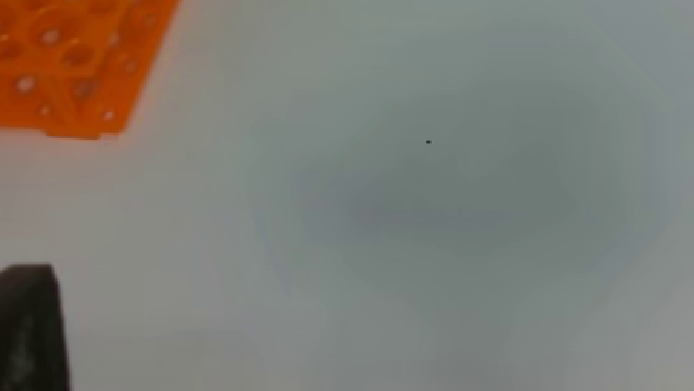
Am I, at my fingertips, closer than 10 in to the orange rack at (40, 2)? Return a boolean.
False
